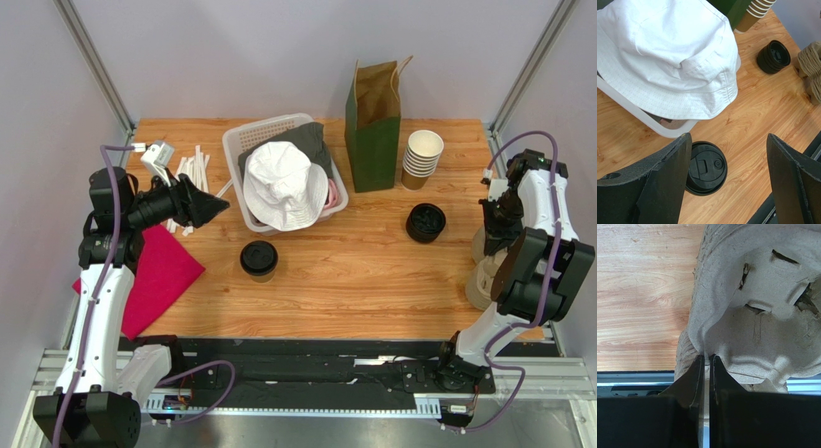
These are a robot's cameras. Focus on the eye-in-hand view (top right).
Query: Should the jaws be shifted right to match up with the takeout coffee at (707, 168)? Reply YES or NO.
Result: NO
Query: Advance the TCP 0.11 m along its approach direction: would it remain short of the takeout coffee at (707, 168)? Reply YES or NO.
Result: NO
